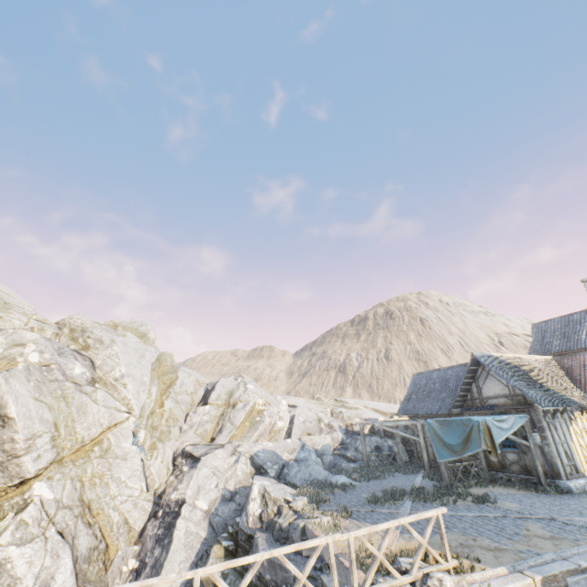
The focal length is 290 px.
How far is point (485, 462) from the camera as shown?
15984mm

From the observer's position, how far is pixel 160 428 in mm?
19656

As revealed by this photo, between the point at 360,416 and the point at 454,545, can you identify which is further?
the point at 360,416

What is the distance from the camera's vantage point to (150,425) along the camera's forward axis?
1927 centimetres

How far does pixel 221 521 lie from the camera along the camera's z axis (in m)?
15.0

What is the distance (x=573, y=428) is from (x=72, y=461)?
2496 cm

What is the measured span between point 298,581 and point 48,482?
14.2m

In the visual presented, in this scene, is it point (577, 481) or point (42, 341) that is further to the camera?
point (42, 341)

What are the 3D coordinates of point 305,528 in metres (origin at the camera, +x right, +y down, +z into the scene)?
(0.44, 8.45, 10.54)

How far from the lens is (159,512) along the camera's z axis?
15.6 metres

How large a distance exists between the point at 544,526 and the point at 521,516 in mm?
881

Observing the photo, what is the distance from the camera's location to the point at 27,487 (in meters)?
12.8

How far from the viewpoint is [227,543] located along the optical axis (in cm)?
1308

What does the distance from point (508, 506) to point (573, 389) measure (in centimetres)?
949

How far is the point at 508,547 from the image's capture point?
8.05 metres

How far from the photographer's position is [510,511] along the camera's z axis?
35.4ft

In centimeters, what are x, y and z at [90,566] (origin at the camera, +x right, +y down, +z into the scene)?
(-890, 1196, 1286)

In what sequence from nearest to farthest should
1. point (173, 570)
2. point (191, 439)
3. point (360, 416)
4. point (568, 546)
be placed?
point (568, 546) < point (173, 570) < point (191, 439) < point (360, 416)

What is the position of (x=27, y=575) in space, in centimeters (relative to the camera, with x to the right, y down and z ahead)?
(-1010, 1073, 1116)

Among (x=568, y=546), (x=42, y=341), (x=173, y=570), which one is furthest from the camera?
(x=42, y=341)

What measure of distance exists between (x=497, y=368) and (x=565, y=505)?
633 centimetres

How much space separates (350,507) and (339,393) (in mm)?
69858

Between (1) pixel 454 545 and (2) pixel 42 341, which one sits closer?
(1) pixel 454 545
